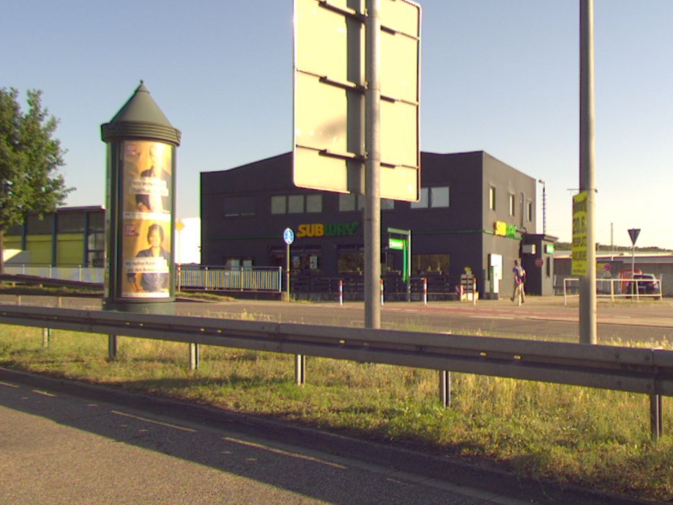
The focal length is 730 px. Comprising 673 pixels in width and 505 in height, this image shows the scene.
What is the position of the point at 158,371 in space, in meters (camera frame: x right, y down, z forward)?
(-2.11, 1.39, 9.22)

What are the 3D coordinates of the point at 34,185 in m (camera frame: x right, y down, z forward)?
(-14.40, -3.15, 37.91)

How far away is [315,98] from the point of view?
9900 mm

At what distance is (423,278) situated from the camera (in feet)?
113

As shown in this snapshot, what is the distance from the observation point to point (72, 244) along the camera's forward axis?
5705 cm

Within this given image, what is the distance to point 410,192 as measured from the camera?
11187mm

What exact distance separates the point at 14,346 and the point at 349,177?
6313mm

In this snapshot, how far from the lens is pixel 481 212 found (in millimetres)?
36159

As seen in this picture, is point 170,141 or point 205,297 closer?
point 170,141

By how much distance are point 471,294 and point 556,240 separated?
42.4 feet

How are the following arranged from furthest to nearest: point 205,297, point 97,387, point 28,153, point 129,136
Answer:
point 28,153
point 205,297
point 129,136
point 97,387

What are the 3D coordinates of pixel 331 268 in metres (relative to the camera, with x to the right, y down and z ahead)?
(-0.20, 0.87, 40.68)

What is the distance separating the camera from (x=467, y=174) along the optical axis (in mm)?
36581

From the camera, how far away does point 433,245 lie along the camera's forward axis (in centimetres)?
3752

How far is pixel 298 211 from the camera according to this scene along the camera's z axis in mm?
41920

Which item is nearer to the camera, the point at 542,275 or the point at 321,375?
the point at 321,375

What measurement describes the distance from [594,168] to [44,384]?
711cm

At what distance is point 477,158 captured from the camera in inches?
1438

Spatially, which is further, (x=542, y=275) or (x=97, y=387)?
(x=542, y=275)

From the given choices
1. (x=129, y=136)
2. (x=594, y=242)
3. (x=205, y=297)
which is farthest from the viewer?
(x=205, y=297)

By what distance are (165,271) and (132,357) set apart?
600cm

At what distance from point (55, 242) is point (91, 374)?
51064mm

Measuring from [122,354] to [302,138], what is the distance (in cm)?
407
